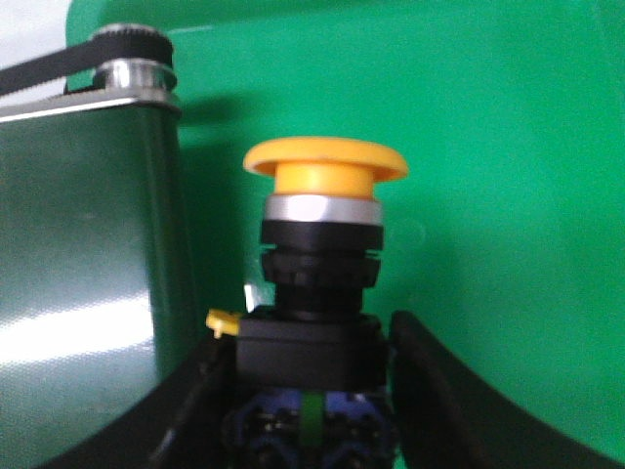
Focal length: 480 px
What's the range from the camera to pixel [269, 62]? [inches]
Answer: 9.2 in.
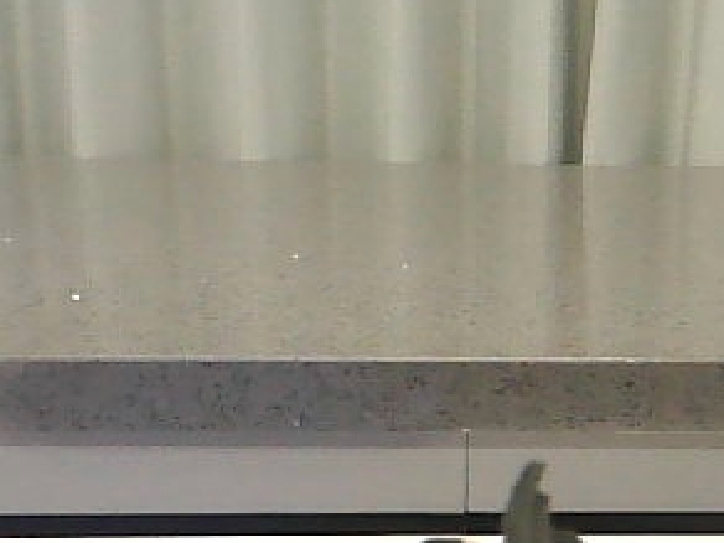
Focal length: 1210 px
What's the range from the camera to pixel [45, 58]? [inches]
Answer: 45.0 in.
